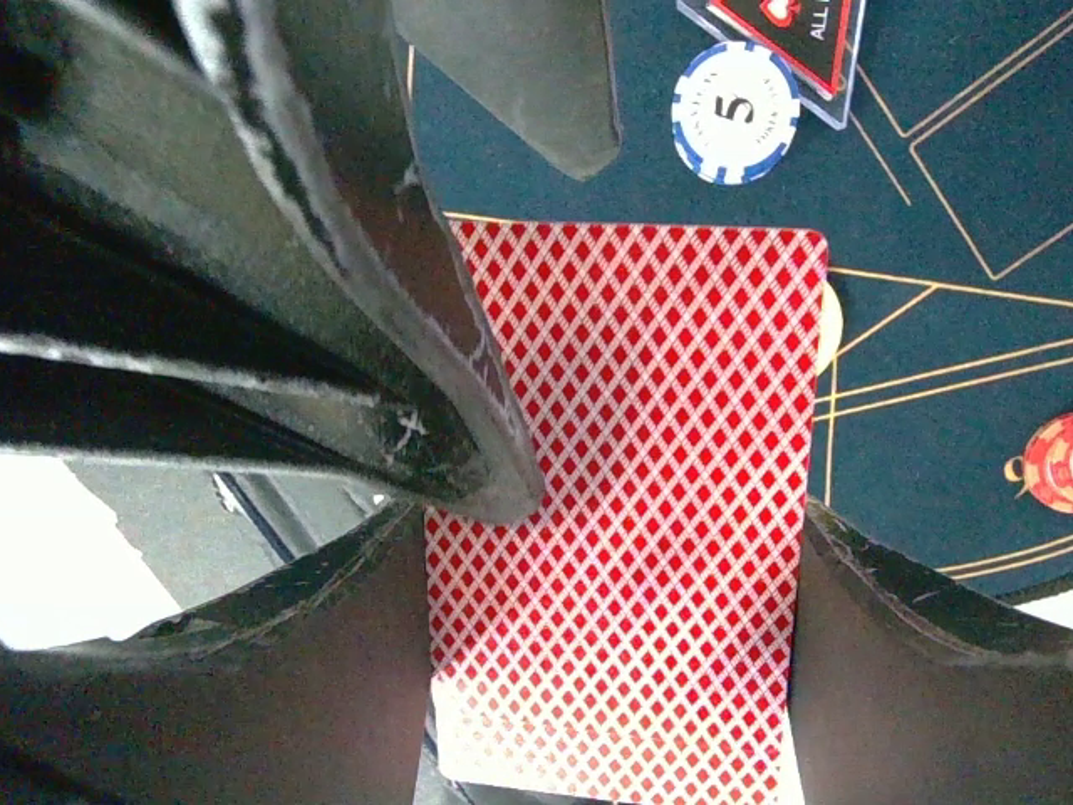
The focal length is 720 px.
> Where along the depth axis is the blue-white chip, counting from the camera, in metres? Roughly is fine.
0.23 m
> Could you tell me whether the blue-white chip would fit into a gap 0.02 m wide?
No
